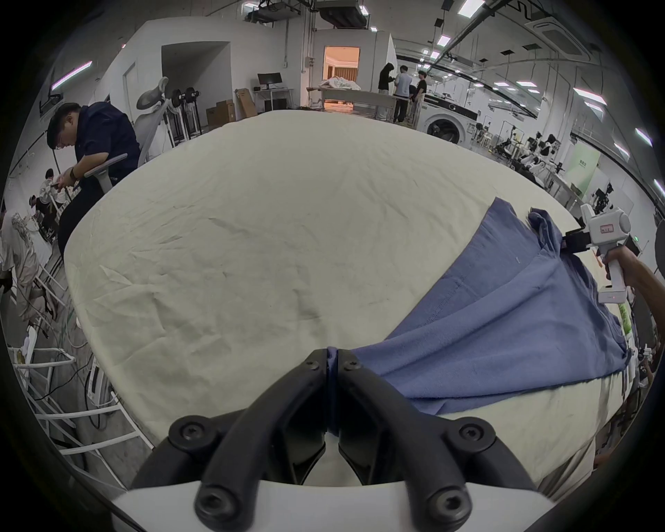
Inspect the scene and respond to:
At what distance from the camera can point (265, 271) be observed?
16.1 centimetres

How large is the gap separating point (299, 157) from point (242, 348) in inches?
13.38

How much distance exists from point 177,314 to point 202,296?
0.091 ft

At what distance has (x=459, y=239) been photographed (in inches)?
8.45

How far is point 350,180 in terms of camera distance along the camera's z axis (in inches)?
10.94

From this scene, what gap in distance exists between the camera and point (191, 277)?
148 mm

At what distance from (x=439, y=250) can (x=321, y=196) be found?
0.158 meters

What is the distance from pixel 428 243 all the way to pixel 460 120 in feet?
6.926

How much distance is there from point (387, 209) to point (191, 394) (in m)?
0.272

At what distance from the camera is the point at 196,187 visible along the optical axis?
0.250m

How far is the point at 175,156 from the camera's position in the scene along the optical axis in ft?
1.206

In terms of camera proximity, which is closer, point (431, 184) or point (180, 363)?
point (180, 363)

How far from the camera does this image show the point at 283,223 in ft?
0.664

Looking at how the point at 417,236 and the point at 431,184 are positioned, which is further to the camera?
the point at 431,184

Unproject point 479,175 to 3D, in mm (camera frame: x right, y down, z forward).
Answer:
(423, -261, 423)

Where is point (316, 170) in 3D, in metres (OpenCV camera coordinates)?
(-0.027, -0.154, 0.292)

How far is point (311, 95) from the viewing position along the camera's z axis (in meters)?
4.974

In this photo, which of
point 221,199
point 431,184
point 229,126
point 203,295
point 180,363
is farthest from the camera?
point 229,126

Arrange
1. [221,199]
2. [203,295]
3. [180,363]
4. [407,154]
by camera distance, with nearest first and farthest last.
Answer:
[180,363] < [203,295] < [221,199] < [407,154]

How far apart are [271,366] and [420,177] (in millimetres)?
371

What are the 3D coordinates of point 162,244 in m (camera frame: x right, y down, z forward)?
(-0.196, -0.025, 0.169)

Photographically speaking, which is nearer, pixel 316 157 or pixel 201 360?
pixel 201 360

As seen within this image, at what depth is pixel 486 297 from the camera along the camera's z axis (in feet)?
0.532
